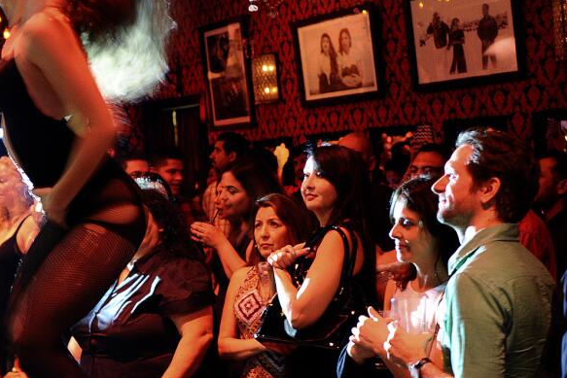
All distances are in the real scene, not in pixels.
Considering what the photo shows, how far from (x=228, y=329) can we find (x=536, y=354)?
1502mm

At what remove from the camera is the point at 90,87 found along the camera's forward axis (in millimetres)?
1790

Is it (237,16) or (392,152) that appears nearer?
(392,152)

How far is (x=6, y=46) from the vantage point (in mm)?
1874

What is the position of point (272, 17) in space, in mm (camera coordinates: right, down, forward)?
(-90, -1428, 7997)

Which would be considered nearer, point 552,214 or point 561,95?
point 552,214

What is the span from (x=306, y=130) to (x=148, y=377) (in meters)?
4.77

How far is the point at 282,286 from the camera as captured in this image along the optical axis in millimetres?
2797

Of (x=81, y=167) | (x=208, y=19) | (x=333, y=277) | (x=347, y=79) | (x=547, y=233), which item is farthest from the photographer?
(x=208, y=19)

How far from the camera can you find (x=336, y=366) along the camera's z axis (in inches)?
105

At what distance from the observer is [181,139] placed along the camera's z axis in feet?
32.2

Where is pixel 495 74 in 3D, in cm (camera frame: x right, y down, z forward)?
(134, -73, 612)

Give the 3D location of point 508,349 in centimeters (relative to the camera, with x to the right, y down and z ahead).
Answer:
(44, 32, 191)

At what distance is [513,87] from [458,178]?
163 inches

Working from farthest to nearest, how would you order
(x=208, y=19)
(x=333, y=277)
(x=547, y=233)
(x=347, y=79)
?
(x=208, y=19) → (x=347, y=79) → (x=547, y=233) → (x=333, y=277)

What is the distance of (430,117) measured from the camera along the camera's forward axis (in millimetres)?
6650

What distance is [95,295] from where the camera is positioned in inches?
74.8

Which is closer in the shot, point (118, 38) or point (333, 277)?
point (118, 38)

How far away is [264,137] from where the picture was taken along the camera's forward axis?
822cm

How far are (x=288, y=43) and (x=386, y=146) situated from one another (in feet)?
4.84

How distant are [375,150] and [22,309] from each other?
210 inches

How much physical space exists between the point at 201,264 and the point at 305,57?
4.63 metres

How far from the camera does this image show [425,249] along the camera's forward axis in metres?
2.56
